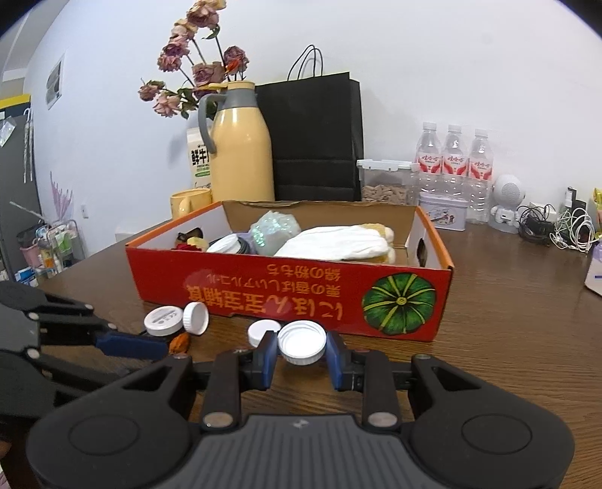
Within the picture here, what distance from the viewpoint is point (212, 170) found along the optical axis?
543 mm

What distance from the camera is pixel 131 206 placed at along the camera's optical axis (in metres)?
1.079

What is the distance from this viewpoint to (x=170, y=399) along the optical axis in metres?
0.062

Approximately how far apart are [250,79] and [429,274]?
76.3 cm

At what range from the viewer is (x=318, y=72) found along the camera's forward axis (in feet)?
1.930

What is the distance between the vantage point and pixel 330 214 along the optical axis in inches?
16.65

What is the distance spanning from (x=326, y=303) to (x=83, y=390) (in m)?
0.184

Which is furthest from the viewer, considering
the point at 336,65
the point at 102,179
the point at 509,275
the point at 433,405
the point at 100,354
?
the point at 102,179

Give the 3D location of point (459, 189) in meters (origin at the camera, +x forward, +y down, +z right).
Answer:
(0.539, -0.184, 0.354)

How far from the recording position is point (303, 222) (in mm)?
440

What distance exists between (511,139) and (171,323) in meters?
0.755

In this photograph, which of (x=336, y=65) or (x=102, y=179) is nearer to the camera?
(x=336, y=65)

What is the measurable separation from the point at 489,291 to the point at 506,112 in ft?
1.637

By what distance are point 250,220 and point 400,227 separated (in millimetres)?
245

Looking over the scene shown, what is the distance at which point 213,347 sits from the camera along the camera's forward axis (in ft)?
0.746

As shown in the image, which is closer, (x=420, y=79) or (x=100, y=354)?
(x=100, y=354)

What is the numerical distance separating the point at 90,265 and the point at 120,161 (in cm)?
86.4

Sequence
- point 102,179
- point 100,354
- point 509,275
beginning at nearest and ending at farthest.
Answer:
1. point 100,354
2. point 509,275
3. point 102,179

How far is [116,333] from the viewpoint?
0.496ft

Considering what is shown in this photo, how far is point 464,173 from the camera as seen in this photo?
1.714ft

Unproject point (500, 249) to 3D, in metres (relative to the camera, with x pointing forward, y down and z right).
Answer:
(0.415, -0.039, 0.361)

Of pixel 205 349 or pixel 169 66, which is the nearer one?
pixel 205 349

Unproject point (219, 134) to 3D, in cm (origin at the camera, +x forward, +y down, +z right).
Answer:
(49.5, -27.5, -16.4)
